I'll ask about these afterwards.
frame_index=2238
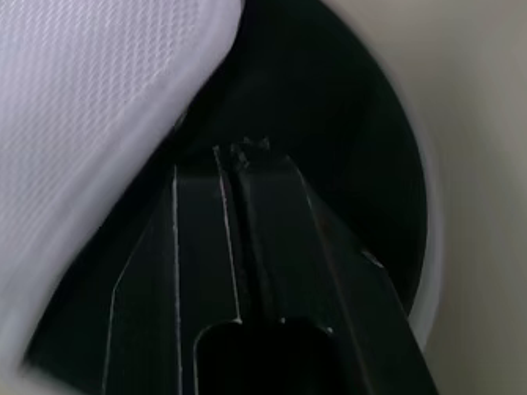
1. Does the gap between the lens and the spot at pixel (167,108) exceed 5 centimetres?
yes
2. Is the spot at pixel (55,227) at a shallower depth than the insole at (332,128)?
yes
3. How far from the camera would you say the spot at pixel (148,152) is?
8.6 centimetres
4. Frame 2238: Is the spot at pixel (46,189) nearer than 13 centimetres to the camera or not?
yes
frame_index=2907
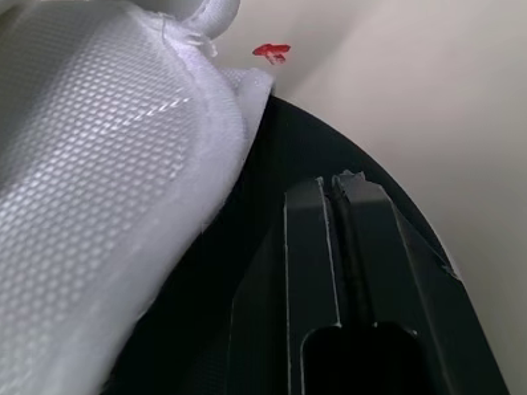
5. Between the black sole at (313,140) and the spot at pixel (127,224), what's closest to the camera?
the spot at pixel (127,224)
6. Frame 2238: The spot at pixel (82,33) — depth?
8.9 centimetres
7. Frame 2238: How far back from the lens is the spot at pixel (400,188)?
10.1 centimetres
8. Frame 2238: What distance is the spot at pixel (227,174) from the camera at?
8.9 centimetres
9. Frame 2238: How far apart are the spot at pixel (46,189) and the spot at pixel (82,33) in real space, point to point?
2.4 centimetres
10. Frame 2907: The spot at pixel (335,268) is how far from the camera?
6.6 centimetres
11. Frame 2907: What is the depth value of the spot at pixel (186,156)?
8.5 centimetres
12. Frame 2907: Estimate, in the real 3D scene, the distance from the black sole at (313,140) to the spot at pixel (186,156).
2.9 centimetres
